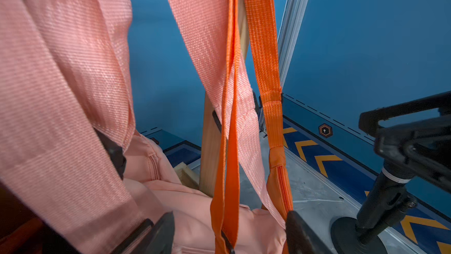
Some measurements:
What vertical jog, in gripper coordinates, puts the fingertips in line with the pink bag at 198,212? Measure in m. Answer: Down by 0.171 m
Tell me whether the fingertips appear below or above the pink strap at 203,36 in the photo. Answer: Below
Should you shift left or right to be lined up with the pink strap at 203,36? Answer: Left
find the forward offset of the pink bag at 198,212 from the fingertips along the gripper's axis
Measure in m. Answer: 0.135 m
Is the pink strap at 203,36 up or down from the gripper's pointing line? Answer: Up
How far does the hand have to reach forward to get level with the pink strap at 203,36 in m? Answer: 0.052 m
